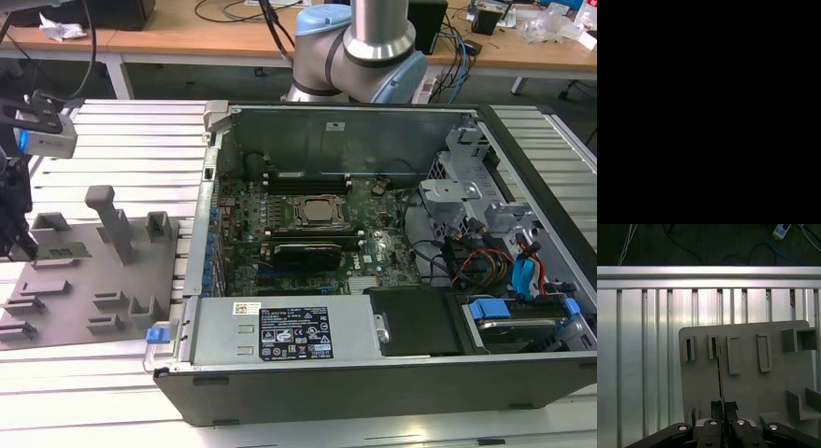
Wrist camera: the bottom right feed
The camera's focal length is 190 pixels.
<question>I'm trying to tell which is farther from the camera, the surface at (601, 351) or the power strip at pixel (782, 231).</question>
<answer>That would be the power strip at pixel (782, 231).</answer>
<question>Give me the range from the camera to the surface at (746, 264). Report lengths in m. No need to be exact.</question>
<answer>1.14 meters, roughly.</answer>
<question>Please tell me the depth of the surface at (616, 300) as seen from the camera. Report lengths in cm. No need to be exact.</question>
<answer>The depth is 29 centimeters.</answer>
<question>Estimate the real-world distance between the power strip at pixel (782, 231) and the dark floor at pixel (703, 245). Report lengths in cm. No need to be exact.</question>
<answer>It comes to 49 centimeters.</answer>
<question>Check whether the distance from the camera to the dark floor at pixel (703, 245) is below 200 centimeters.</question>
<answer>yes</answer>
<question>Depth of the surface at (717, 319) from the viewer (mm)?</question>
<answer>I'd estimate 295 millimeters.</answer>
